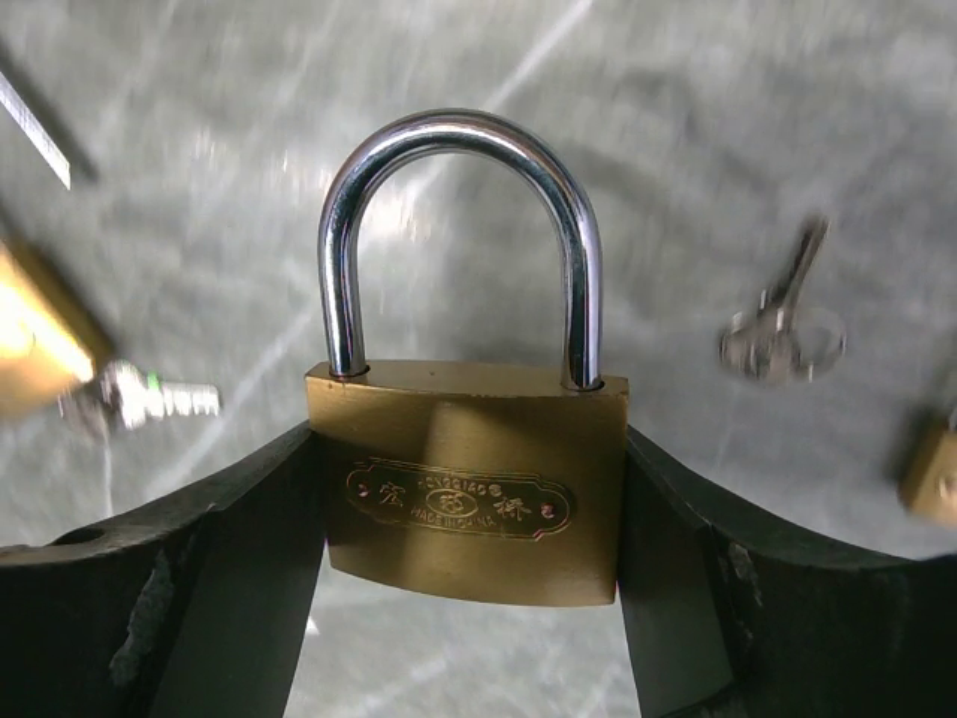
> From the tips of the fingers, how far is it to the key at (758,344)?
7.9 centimeters.
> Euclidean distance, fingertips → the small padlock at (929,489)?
12.2 centimeters.
